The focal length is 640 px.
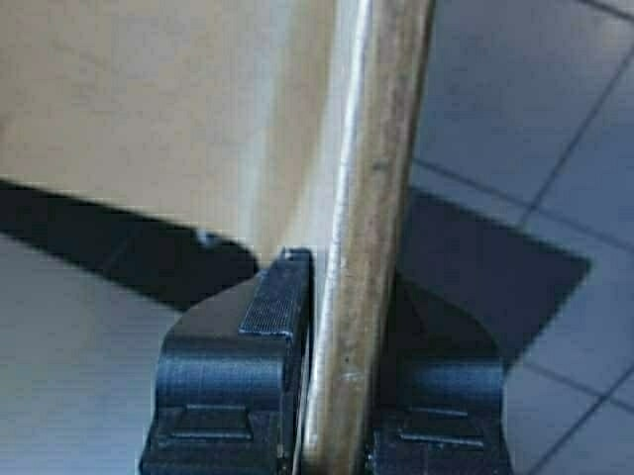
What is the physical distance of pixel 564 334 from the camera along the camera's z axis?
102.4 centimetres

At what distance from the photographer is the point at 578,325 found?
1.008 m

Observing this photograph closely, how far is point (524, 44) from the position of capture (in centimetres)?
77.8

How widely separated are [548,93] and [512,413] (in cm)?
61.0

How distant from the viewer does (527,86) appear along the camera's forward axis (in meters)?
0.808

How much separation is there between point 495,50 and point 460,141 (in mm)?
132

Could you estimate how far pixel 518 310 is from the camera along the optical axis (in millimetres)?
1011

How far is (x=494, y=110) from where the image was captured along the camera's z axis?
0.834 m

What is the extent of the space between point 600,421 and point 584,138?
540 mm

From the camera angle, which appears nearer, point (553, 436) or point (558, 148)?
point (558, 148)

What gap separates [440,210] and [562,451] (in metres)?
0.558

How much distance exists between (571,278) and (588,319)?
0.086m

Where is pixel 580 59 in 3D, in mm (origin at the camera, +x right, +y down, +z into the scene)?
(285, -194, 778)

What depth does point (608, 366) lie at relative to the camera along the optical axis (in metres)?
1.038

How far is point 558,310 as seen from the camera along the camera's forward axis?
0.996 meters

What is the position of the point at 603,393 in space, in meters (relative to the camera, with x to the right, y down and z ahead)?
(0.433, 0.294, 1.071)

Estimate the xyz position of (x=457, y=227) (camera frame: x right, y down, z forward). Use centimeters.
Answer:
(16.5, 1.2, 94.8)

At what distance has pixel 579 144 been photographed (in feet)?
2.763

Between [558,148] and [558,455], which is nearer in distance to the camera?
[558,148]

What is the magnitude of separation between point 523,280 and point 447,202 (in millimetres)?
181

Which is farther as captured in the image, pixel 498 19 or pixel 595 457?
pixel 595 457
